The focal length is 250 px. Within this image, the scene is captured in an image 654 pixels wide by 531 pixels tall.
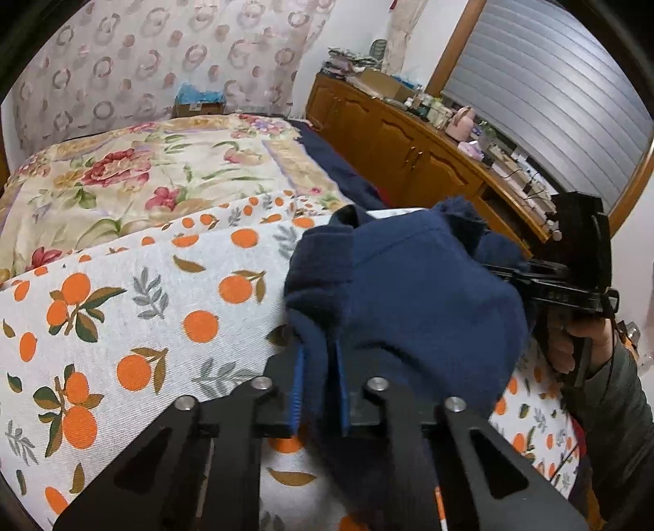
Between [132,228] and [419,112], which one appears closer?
[132,228]

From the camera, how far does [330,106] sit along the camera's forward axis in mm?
1460

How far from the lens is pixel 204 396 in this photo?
0.332 feet

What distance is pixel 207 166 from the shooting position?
2.027 feet

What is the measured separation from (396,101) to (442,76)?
449 mm

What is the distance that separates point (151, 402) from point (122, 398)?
17 millimetres

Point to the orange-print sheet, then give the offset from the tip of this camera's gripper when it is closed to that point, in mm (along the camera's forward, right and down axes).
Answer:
(143, 319), offset (-20, -95, -10)

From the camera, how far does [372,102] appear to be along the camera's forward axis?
118.4 centimetres

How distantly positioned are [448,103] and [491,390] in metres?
1.723

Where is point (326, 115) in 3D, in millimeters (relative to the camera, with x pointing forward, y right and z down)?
(1510, 46, -1098)

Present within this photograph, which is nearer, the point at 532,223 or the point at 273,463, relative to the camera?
the point at 273,463

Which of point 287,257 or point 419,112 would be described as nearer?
point 287,257

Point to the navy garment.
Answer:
[409, 294]

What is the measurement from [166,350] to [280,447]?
0.244 feet

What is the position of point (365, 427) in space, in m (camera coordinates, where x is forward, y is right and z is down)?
(0.063, 0.013, 0.045)

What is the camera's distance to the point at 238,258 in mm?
157

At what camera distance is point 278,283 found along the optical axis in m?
0.156

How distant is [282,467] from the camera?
0.092 meters

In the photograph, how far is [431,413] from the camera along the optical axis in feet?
0.207
